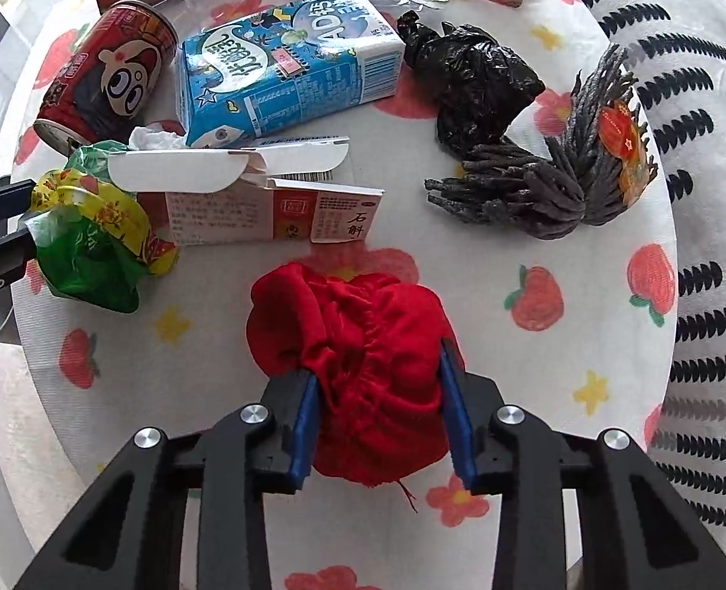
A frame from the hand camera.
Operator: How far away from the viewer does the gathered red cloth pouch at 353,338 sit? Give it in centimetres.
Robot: ~11.0cm
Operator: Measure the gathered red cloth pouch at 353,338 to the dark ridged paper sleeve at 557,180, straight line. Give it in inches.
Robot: ~3.8in
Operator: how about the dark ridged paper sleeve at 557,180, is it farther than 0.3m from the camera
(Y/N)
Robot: N
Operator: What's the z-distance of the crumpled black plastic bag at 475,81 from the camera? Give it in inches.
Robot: ~5.6in
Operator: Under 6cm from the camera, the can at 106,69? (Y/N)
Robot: N
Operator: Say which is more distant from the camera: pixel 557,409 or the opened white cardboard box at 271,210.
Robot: pixel 557,409
